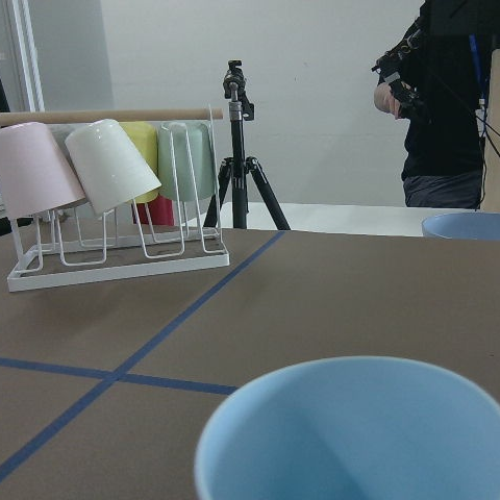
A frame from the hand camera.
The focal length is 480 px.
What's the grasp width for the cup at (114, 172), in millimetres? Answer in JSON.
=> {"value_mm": 63}
